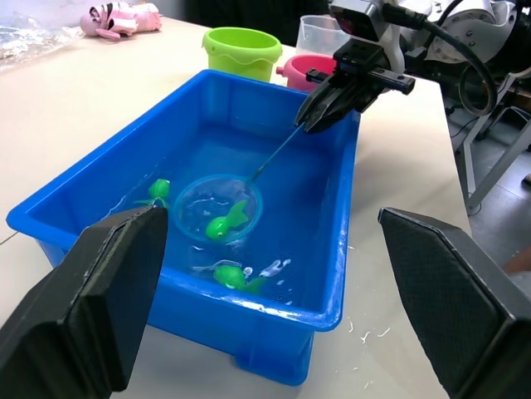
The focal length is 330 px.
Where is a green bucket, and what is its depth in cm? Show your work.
Position in the image: (242, 51)
Opposite edges: (202, 42), (277, 60)
Apparent size = √((277 - 202)² + (60 - 42)²) = 77 px
Actual size ≈ 10.4 cm
Depth = focal length · actual size / apparent size = 330 · 10.4 / 77 = 44.6 cm
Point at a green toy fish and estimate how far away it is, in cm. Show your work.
Position in the image: (231, 276)
Opposite edges: (216, 269), (259, 289)
Apparent size = √((259 - 216)² + (289 - 269)²) = 47 px
Actual size ≈ 3.2 cm
Depth = focal length · actual size / apparent size = 330 · 3.2 / 47 = 22.5 cm
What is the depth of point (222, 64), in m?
0.430
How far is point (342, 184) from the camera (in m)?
0.224
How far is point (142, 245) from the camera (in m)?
0.076
